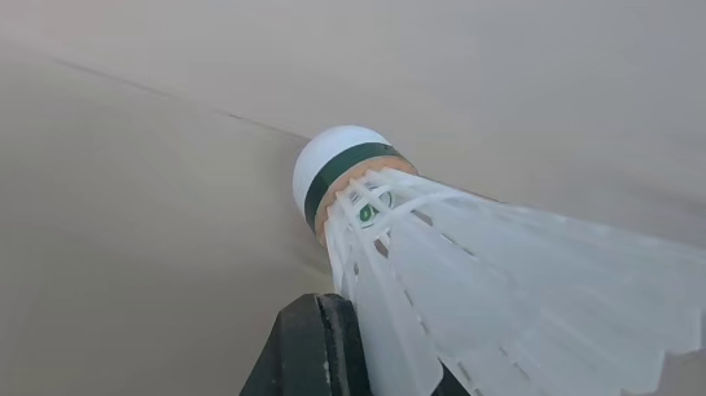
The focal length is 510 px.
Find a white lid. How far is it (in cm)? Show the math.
Location: (336, 140)
Edge pixels: (293, 189), (367, 128)
Size in pixels = √((367 - 293)² + (189 - 128)²) = 96 px
Actual size ≈ 2.2 cm
Distance from the camera = focal length × actual size / size in pixels = 510 × 2.2 / 96 = 11.7 cm
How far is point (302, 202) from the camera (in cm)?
11.8
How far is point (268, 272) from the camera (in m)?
0.12
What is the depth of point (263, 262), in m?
0.12
